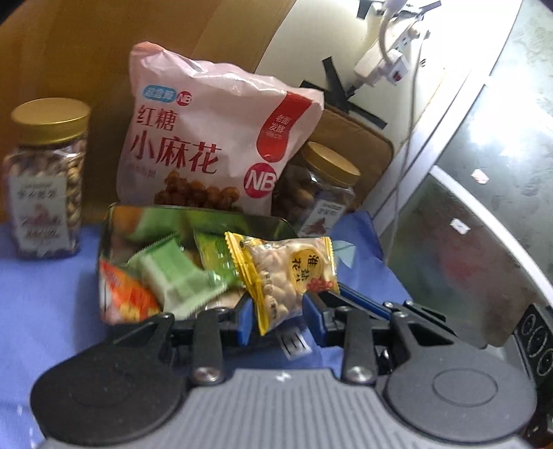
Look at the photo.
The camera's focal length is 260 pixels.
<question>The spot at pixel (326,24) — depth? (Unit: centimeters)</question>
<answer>26.1 centimeters</answer>
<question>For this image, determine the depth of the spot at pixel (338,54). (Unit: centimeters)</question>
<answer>30.5 centimeters</answer>
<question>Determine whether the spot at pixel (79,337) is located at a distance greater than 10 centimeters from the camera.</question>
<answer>yes</answer>
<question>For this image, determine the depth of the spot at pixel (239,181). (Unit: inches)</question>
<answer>11.0 inches</answer>
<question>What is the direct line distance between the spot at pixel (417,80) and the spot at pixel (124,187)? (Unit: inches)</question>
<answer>22.0 inches</answer>
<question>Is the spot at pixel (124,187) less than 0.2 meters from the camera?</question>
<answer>no</answer>
